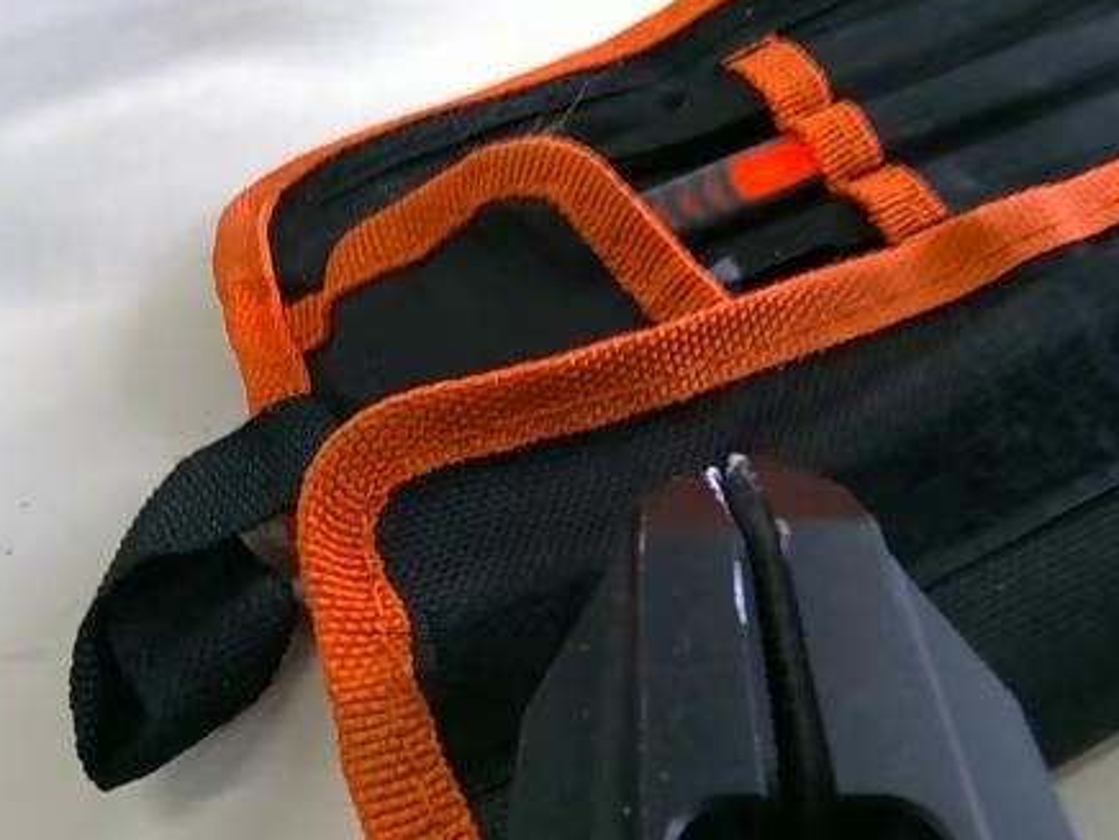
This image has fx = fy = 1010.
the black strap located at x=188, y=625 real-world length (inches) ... 2.2
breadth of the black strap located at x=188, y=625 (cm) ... 2.4
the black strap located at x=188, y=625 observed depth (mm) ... 122
